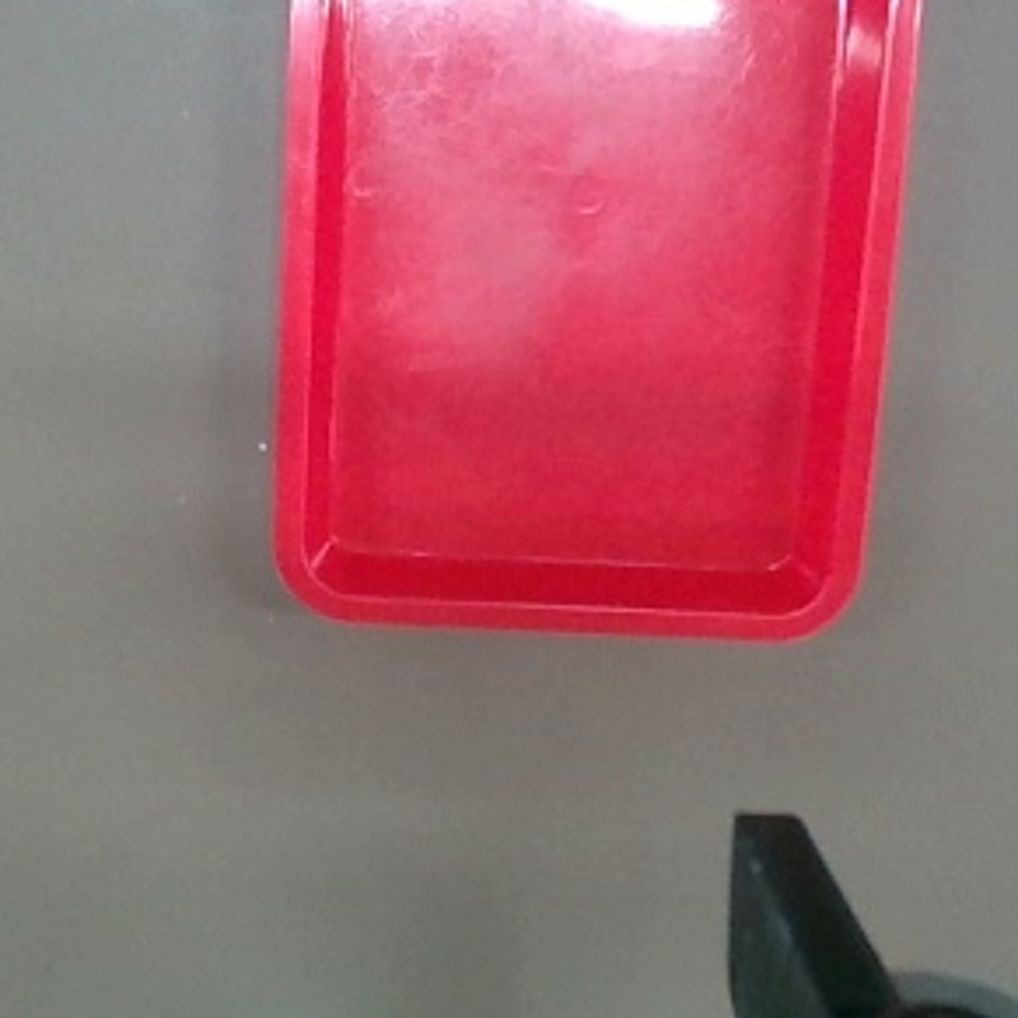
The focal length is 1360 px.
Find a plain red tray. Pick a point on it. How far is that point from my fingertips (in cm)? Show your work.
Where the fingertips would meet: pixel (346, 841), depth ≈ 16.4 cm
Plain red tray: pixel (582, 239), depth ≈ 60.7 cm
Forward = object depth - fingertip depth = 60.7 - 16.4 = 44.3 cm
Right of the fingertips ≈ 7.7 cm
Down from the fingertips ≈ -10.8 cm
Straight-line distance = √(forward² + right² + down²) = √(44.3² + 7.7² + (-10.8)²) = 46.2 cm
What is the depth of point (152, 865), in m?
0.660
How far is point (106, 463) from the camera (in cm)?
62.5
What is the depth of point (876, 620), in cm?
64.1
